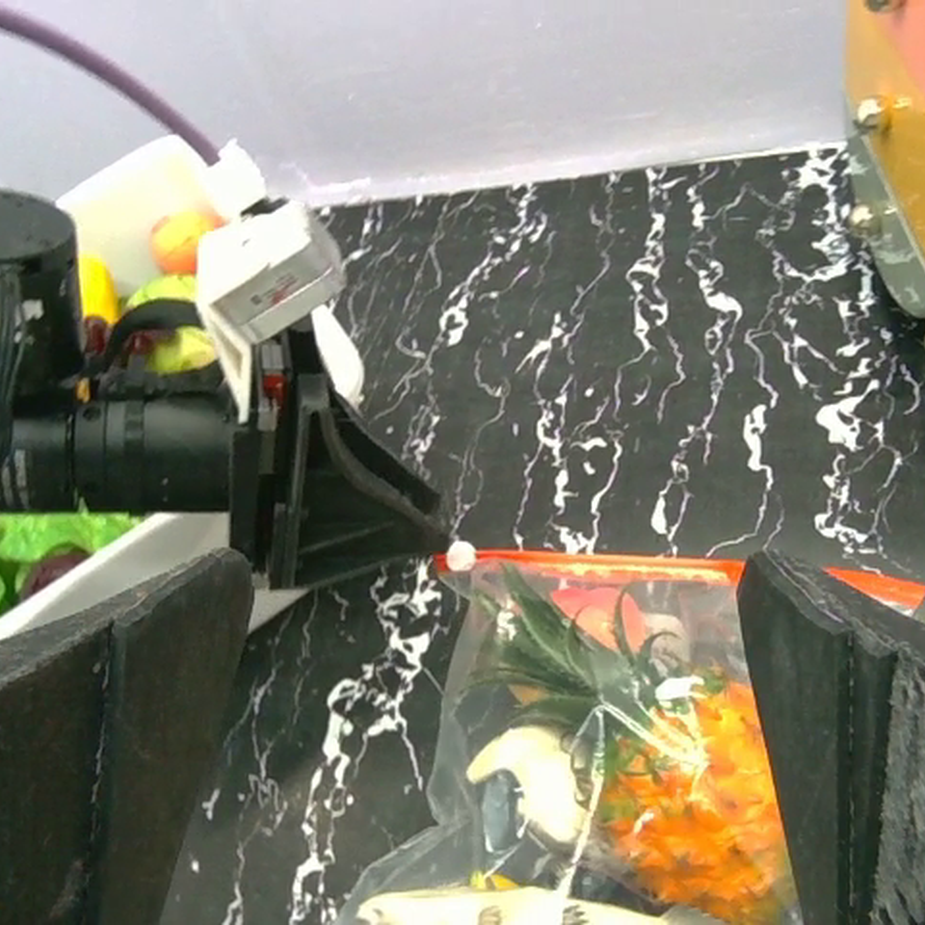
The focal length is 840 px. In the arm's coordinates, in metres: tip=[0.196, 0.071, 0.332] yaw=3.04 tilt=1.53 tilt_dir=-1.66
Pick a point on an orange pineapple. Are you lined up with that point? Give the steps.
Orange pineapple: at (688, 819)
Where the gripper would land if lowered straight down: (678, 856)
Error right in the image ≈ 0.007 m
Error up in the image ≈ 0.011 m
Image right, in the arm's axes = (cos(yaw), sin(yaw)) = (cos(3.04), sin(3.04)) = (-0.995, 0.101)
Image up, in the arm's axes = (-sin(yaw), cos(yaw)) = (-0.101, -0.995)
Move = error right × image right + error up × image up = 0.007 × (-0.995, 0.101) + 0.011 × (-0.101, -0.995) = (-0.008, -0.010) m
Target = tip + move = (0.196, 0.071) + (-0.008, -0.010) = (0.188, 0.061) m
Distance to move = √((-0.008)² + (-0.010)²) = 0.013 m
Lined up (within 0.02 m)? 0.013 < 0.02, so yes
